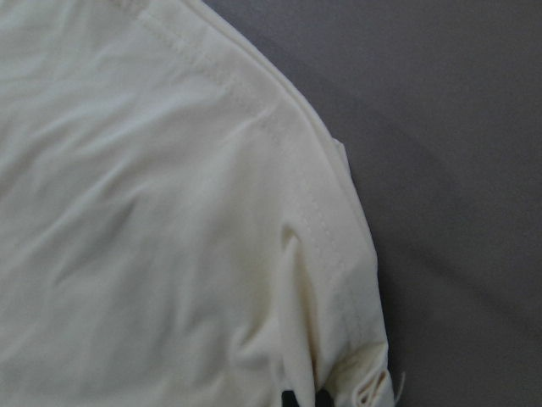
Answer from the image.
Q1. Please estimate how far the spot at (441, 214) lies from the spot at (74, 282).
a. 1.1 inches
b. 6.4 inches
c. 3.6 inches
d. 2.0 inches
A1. b

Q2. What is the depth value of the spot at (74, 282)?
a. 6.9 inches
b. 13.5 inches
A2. a

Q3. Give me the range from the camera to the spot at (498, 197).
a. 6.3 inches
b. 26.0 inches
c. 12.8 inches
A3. a

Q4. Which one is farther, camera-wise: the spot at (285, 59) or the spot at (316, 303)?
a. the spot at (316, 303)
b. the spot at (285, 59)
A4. b

